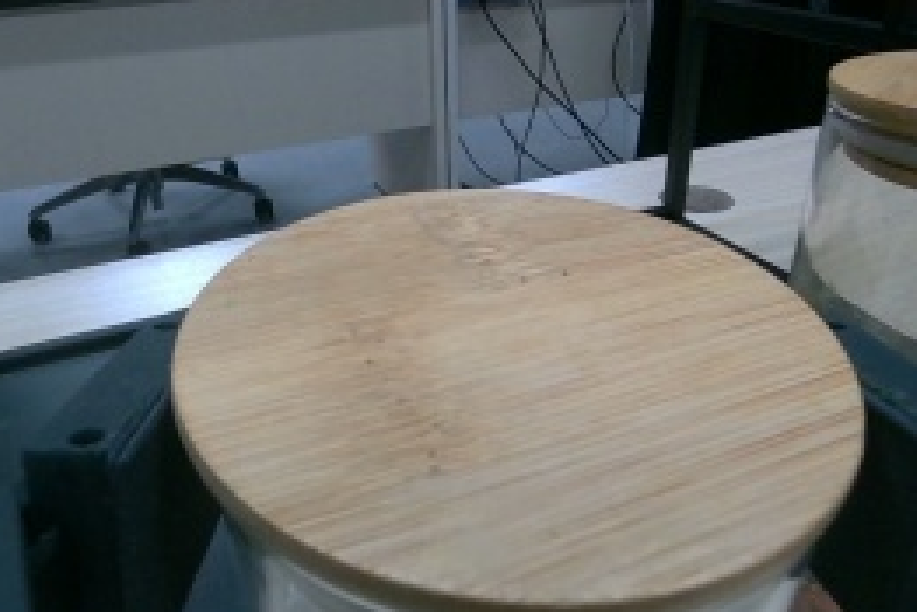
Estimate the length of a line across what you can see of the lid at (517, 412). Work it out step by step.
True span ≈ 5.4 cm
Edges: (176, 412), (862, 412)
Span in the image = 862 − 176 = 686 px
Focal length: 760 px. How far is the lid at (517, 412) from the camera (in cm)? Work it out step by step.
Depth = focal length × true span ÷ span in the image = 760 × 5.4 ÷ 686 = 6.0 cm
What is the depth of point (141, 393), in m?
0.074
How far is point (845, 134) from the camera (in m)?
0.166
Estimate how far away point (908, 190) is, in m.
0.154
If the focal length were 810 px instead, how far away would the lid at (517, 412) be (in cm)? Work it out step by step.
Depth = focal length × true span ÷ span in the image = 810 × 5.4 ÷ 686 = 6.4 cm
